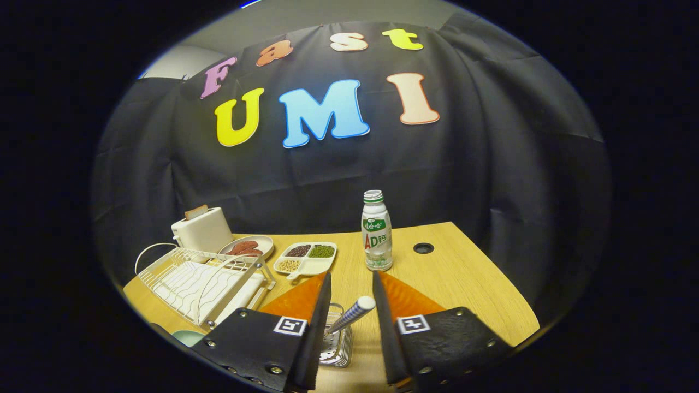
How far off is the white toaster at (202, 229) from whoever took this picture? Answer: 42.7 cm
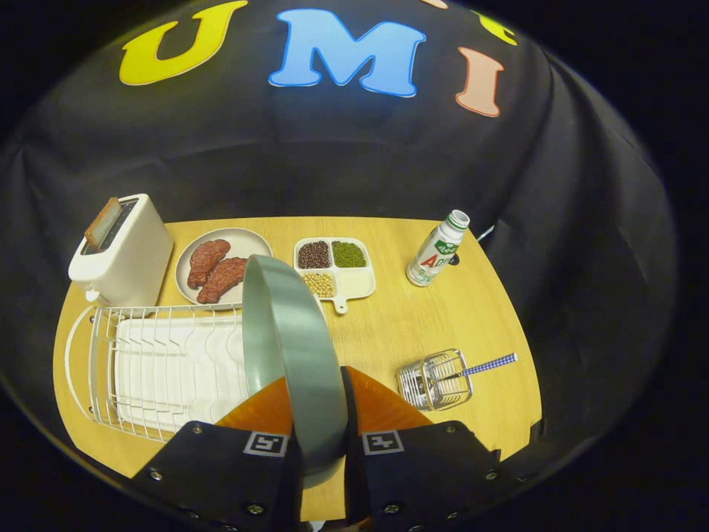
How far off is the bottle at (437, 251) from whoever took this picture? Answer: 42.5 cm
